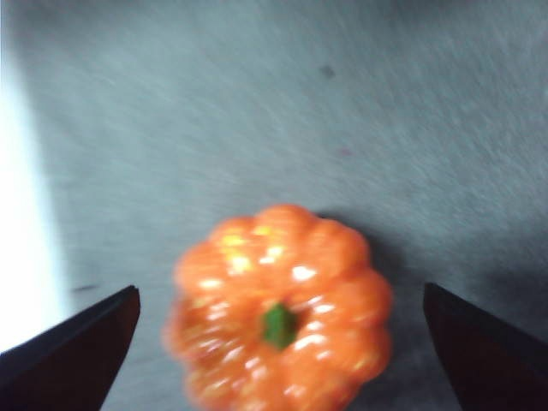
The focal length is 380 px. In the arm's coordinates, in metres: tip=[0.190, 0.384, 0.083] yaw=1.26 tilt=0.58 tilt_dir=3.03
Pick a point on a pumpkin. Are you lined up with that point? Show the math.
Pumpkin: pixel (278, 308)
Going straight down, the gripper lands at: (286, 296)
Gap right in the picture ≈ -0.002 m
Gap up in the picture ≈ -0.005 m
Picture right, in the arm's axes = (cos(yaw), sin(yaw)) = (cos(1.26), sin(1.26)) = (0.306, 0.952)
Picture up, in the arm's axes = (-sin(yaw), cos(yaw)) = (-0.952, 0.306)
Move = gap right × picture right + gap up × picture up = -0.002 × (0.306, 0.952) + (-0.005) × (-0.952, 0.306) = (0.004, -0.003) m
New position = tip + move = (0.190, 0.384) + (0.004, -0.003) = (0.194, 0.381) m
Distance to move = √(0.004² + (-0.003)²) = 0.005 m
Lined up (within 0.02 m)? 0.005 < 0.02, so yes
